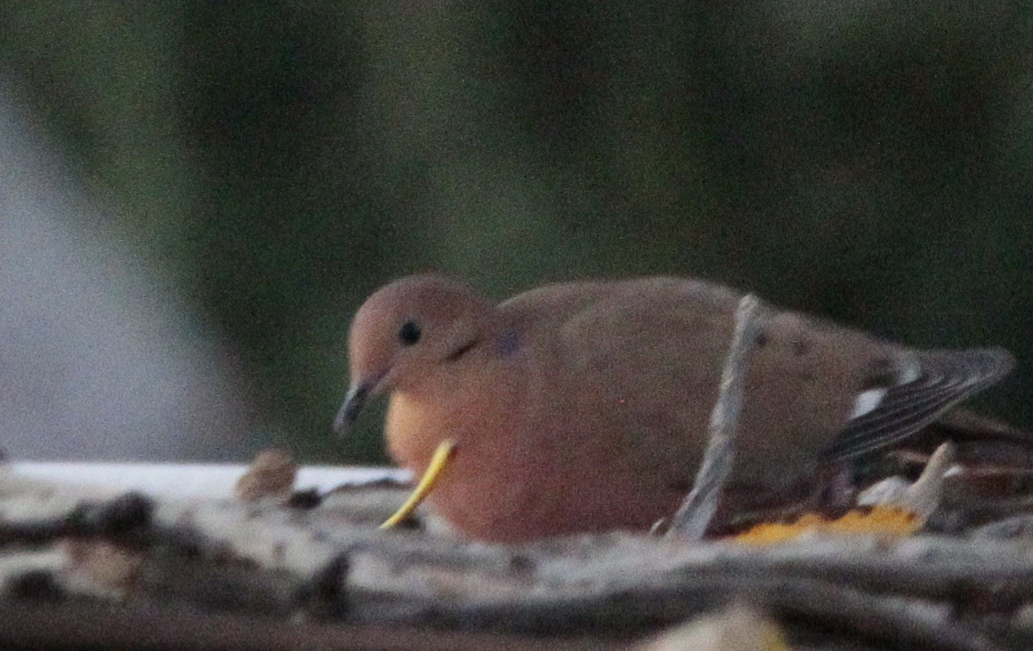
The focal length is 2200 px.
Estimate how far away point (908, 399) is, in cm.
84.9
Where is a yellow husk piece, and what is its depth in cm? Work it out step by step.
Location: (840, 525)
Edges: (733, 537), (918, 519)
Apparent size = √((918 − 733)² + (537 − 519)²) = 186 px
Actual size ≈ 5.9 cm
Depth = focal length × actual size ÷ apparent size = 2200 × 5.9 ÷ 186 = 69.8 cm
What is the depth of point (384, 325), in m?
0.74
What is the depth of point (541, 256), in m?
1.12
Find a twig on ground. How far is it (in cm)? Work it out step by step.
Location: (719, 429)
Edges: (690, 538), (754, 297)
Apparent size = √((754 − 690)² + (538 − 297)²) = 249 px
Actual size ≈ 7.9 cm
Depth = focal length × actual size ÷ apparent size = 2200 × 7.9 ÷ 249 = 69.8 cm
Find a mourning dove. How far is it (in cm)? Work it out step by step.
Location: (624, 399)
Edges: (345, 399), (1011, 363)
Apparent size = √((1011 − 345)² + (399 − 363)²) = 667 px
Actual size ≈ 23.2 cm
Depth = focal length × actual size ÷ apparent size = 2200 × 23.2 ÷ 667 = 76.5 cm
